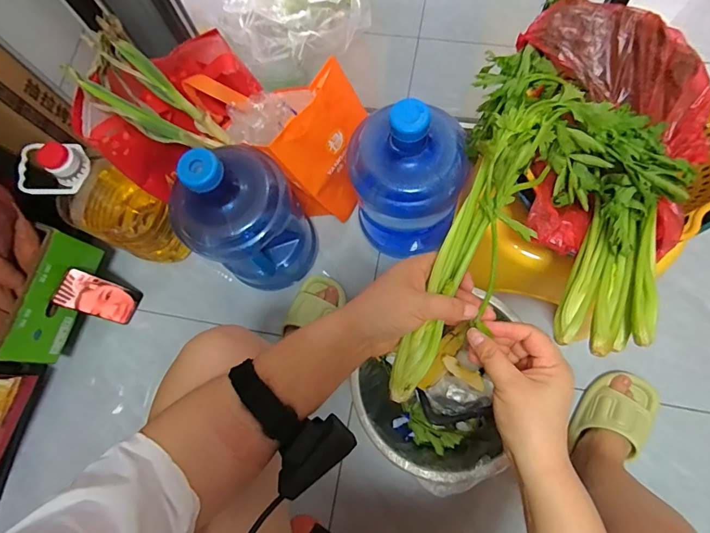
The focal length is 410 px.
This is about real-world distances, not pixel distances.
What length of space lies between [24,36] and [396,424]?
840 mm

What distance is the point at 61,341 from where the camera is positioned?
2.829 feet

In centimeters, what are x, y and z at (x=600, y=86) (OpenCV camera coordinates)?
(29.1, -21.3, 48.1)

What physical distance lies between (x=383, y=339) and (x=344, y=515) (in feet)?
2.14

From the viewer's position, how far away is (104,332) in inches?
37.69

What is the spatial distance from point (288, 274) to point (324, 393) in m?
0.56

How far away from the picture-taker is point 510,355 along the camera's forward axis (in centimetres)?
38.4

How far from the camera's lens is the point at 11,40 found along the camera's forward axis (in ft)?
2.18

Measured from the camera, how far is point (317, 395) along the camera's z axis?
0.36 m

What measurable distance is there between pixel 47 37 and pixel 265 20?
0.53 m

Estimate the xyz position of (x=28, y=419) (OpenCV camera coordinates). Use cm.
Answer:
(-69.5, 32.7, 91.1)

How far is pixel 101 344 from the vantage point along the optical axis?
957mm

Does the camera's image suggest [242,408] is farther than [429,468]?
No

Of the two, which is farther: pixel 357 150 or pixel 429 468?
pixel 357 150

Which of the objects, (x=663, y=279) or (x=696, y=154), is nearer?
(x=696, y=154)

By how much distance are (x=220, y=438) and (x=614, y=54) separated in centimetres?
57.8

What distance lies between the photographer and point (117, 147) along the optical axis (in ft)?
2.18

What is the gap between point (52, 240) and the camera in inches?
30.91

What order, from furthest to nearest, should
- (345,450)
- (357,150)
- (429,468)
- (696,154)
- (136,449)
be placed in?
(357,150) > (429,468) > (696,154) > (345,450) > (136,449)

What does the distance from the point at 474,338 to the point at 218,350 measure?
25.3 cm

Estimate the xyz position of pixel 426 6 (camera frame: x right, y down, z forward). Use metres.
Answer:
(0.195, -0.706, 1.119)

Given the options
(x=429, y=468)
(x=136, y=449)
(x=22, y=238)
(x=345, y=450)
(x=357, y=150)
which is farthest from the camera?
(x=22, y=238)

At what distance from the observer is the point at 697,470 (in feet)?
2.43
